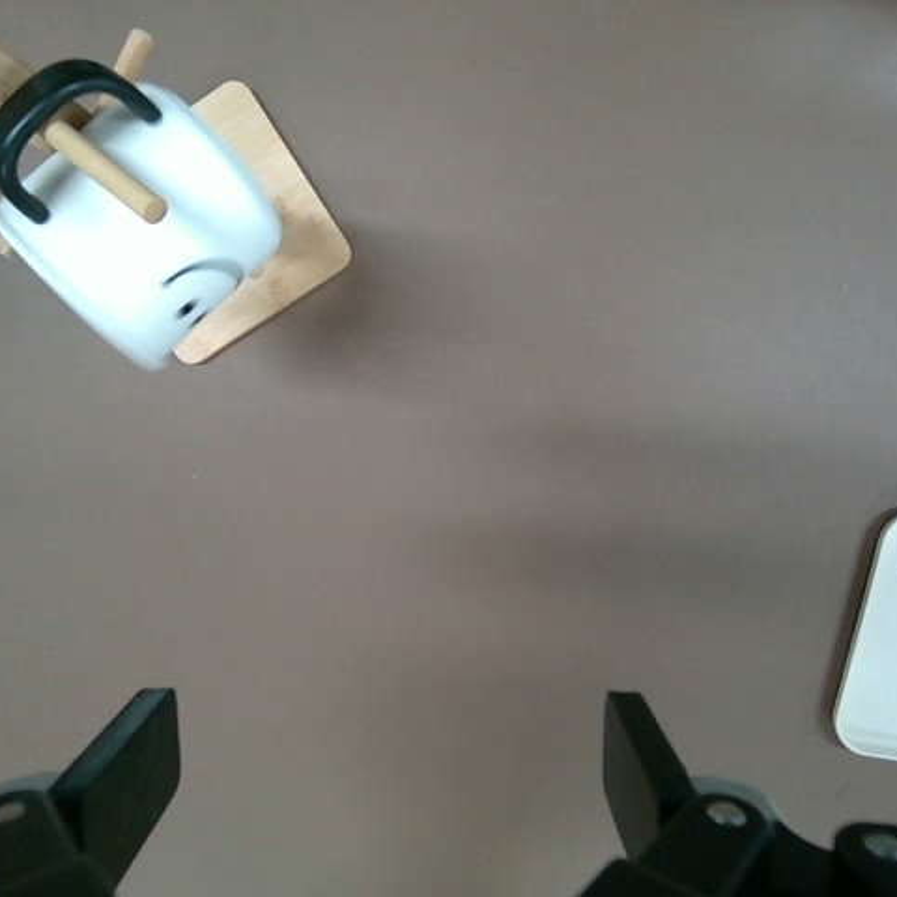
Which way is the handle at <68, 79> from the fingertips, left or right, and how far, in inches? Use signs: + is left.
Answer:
4.7
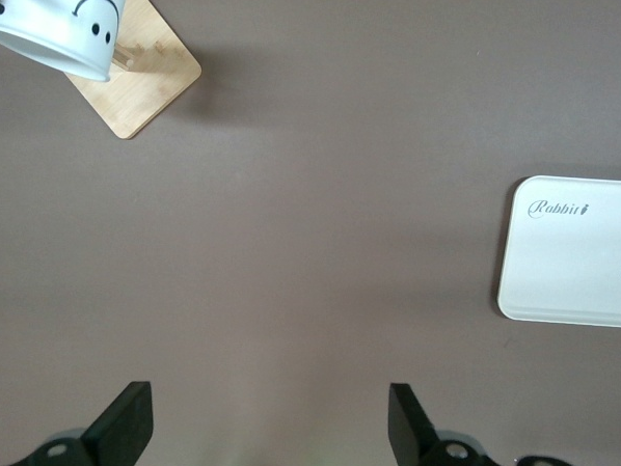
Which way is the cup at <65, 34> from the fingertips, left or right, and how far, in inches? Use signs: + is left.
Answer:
6.7
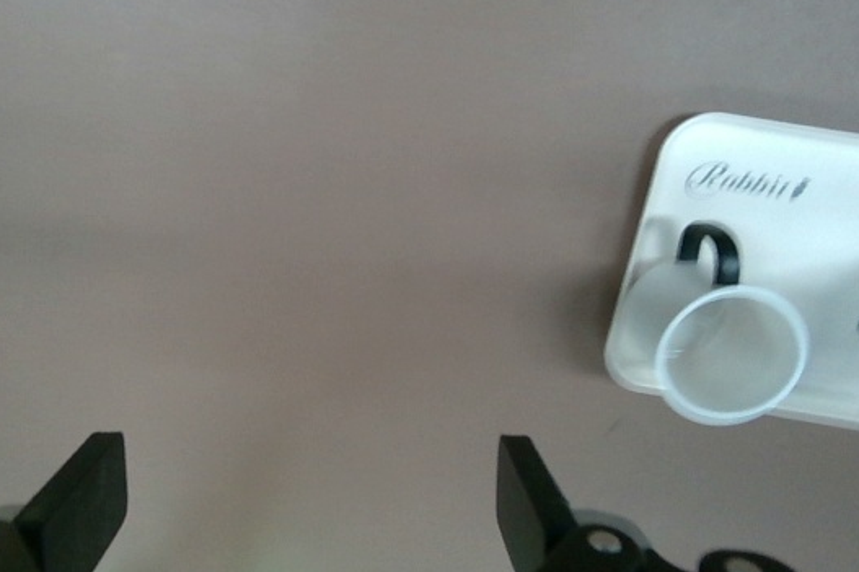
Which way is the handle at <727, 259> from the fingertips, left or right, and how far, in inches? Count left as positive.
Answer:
-10.3
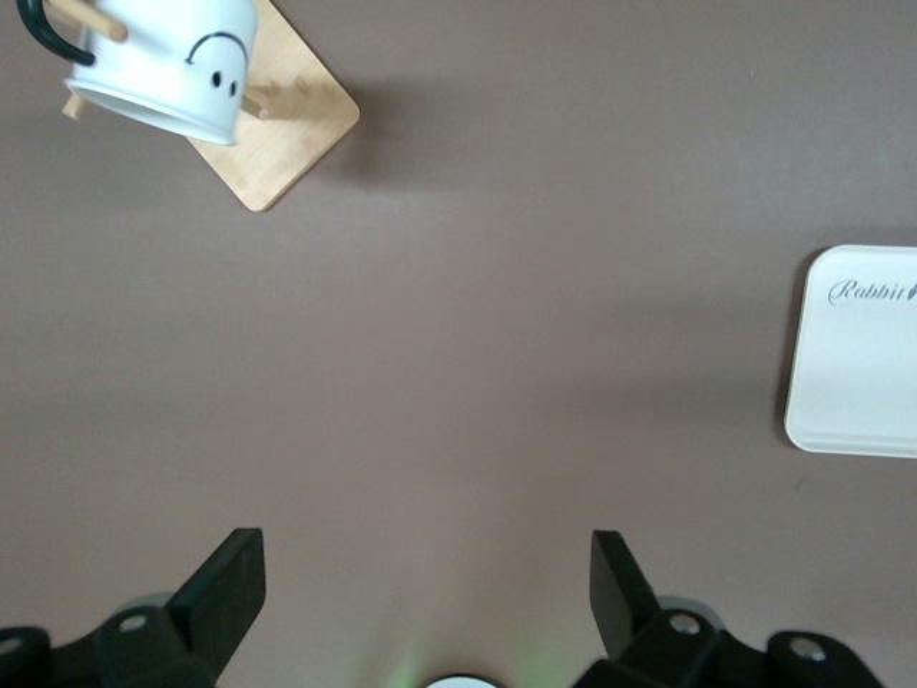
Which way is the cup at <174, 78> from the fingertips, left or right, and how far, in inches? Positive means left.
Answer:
6.0
